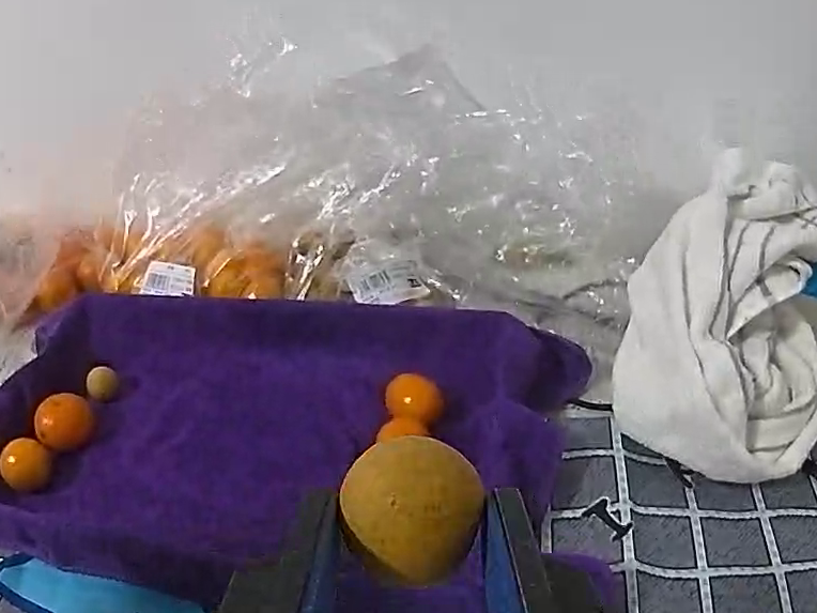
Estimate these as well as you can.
<question>Horizontally, relative to the duller yellow-green fruit at (412, 497), is the white cloth at (721, 362) left or right in the picture?
A: right B: left</question>
<answer>A: right</answer>
<question>To get the duller yellow-green fruit at (412, 497) over to the purple towel at (246, 405), would it have to go right or left in the image?
A: left B: right</question>
<answer>A: left</answer>
<question>camera-relative depth of the duller yellow-green fruit at (412, 497) versus the purple towel at (246, 405): closer or farther?
A: closer B: farther</question>
<answer>A: closer</answer>
